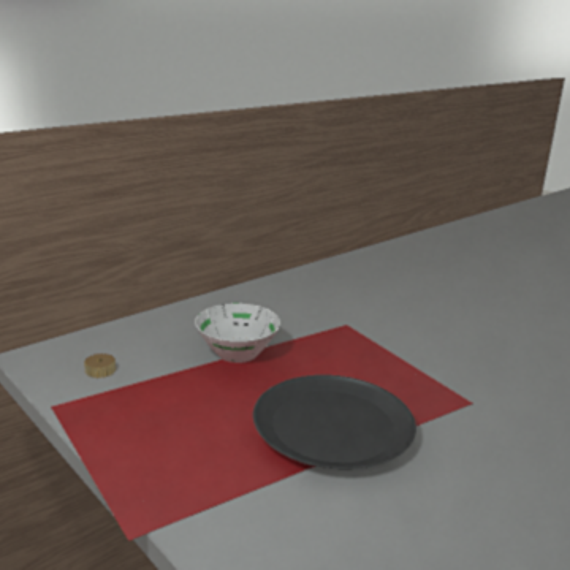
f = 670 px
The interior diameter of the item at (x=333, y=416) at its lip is 171 mm.
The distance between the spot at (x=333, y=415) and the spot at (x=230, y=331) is 218 mm.
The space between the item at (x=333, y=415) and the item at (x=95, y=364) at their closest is 192 mm.
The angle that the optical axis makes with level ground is 23°.
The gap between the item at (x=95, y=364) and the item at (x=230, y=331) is 108 mm.
